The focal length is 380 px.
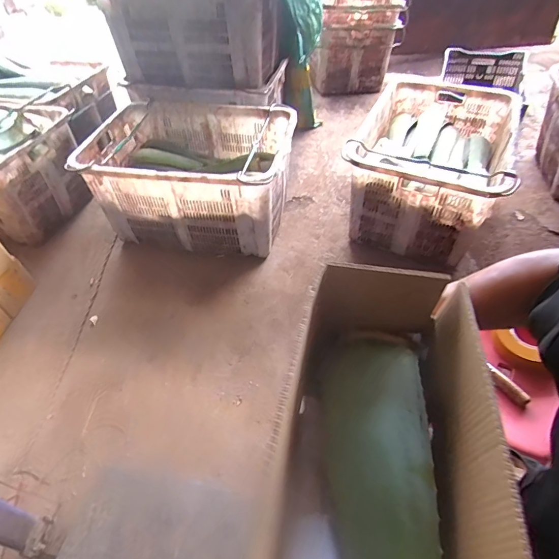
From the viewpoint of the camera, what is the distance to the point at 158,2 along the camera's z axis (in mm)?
1418

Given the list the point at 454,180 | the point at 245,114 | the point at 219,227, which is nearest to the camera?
the point at 454,180

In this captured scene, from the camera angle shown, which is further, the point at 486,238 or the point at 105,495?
the point at 486,238

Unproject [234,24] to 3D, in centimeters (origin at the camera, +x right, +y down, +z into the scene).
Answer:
(-16.5, -93.7, 140.3)

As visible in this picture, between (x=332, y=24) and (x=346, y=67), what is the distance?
12.36 inches

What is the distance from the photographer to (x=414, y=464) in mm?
362

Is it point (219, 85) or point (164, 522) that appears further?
point (219, 85)

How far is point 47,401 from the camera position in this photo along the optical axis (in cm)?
104.1

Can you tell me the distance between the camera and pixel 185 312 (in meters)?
1.29

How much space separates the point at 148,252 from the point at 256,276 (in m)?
0.43

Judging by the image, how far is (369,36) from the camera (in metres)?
2.33

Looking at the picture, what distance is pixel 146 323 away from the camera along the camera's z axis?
1.26 metres

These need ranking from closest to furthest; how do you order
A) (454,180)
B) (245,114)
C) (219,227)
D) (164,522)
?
(164,522) < (454,180) < (219,227) < (245,114)

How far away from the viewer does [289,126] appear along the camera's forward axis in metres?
1.30

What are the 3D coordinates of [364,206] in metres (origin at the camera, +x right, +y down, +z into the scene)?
(0.295, -0.253, 1.322)

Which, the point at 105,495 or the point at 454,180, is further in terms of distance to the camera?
the point at 454,180

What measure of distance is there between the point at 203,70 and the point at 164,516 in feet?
5.10

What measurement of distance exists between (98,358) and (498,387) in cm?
105.9

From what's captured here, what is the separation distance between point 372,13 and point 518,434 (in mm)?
2415

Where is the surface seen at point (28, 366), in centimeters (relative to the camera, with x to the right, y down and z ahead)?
(-74.4, 25.9, 113.2)

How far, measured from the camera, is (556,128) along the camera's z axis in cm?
159.2

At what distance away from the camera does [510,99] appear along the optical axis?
1.53 m

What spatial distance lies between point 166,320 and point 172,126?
82.0cm
